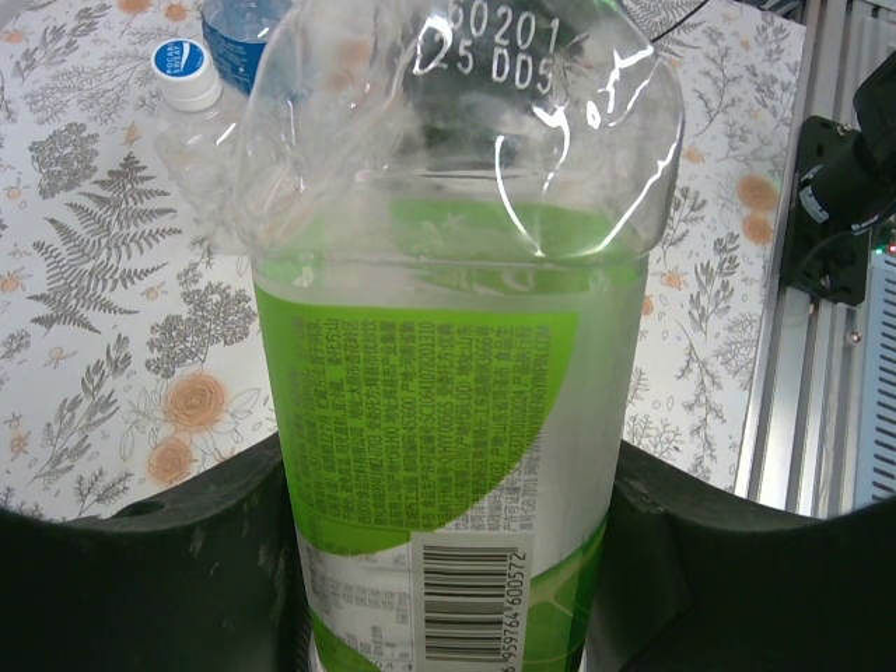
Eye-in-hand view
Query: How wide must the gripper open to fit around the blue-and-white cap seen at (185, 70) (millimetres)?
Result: Probably around 29 mm.
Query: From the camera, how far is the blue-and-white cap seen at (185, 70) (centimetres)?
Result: 28.3 cm from the camera.
